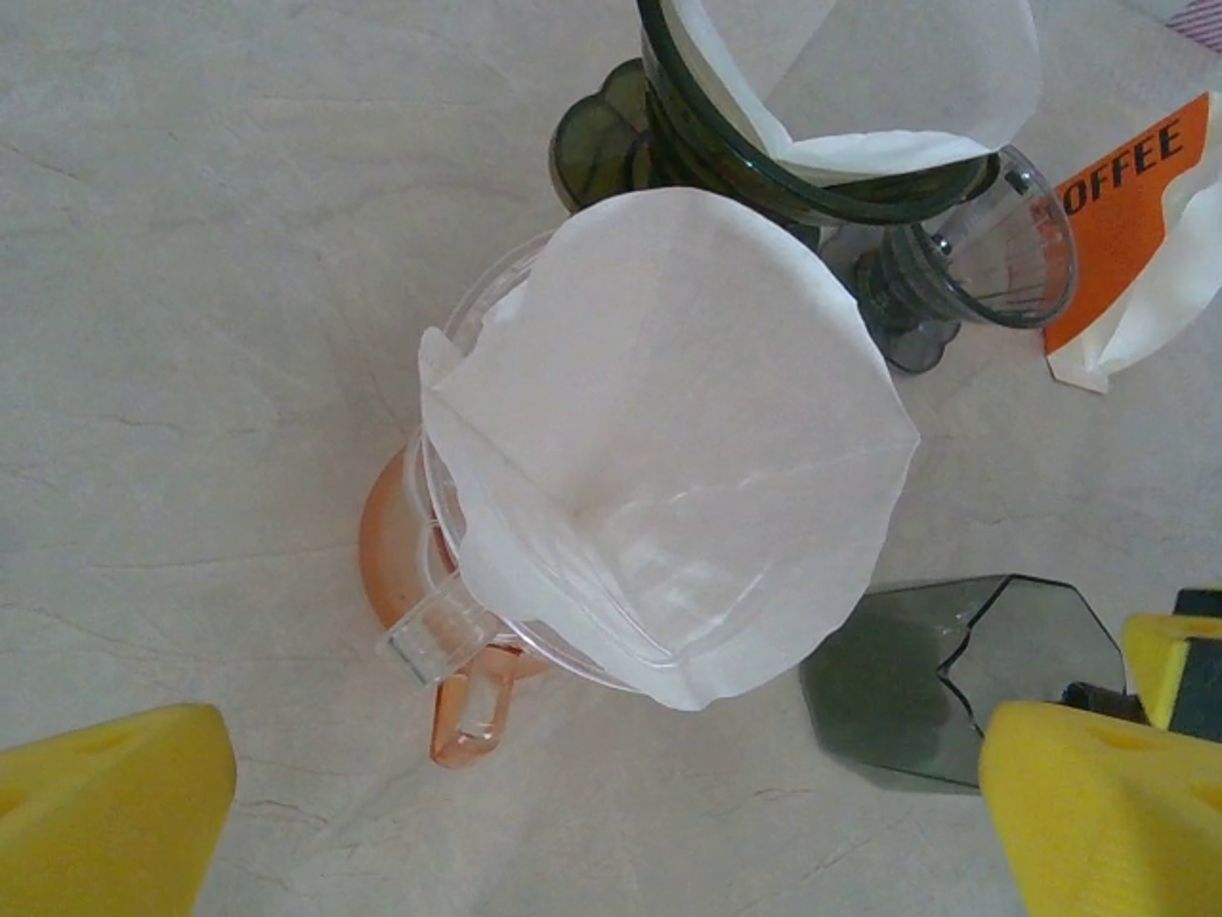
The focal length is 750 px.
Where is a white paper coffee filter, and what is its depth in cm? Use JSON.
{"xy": [676, 438], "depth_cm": 19.0}
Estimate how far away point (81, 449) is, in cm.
26.6
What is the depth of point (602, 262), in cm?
15.6
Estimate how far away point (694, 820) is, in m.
0.31
